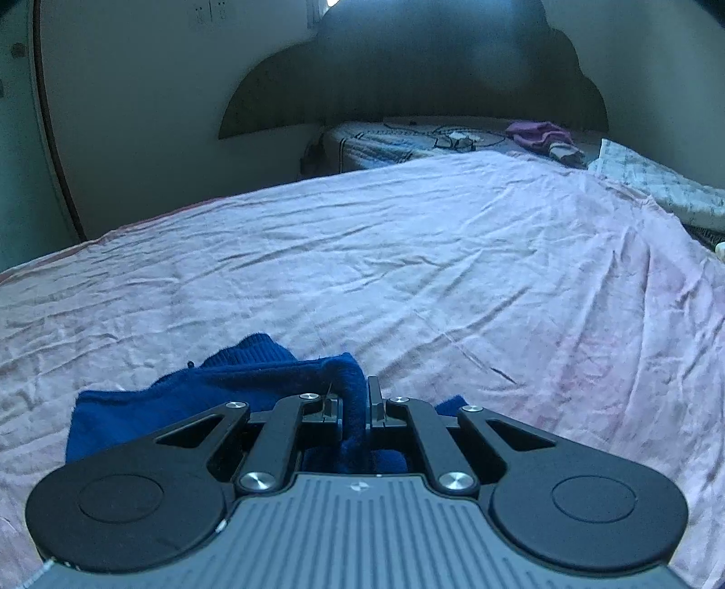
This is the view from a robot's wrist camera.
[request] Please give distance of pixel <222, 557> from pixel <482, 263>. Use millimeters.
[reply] I'd say 313 millimeters.
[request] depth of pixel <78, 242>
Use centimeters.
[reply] Close to 104.4 centimeters.
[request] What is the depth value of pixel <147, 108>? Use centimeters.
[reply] Pixel <147, 108> sits about 89.7 centimeters away.
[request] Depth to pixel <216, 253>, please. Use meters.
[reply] Estimated at 0.348 meters.
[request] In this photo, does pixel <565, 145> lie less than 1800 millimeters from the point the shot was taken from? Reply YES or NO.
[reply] YES
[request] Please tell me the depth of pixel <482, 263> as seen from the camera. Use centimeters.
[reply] About 30.7 centimeters from the camera.
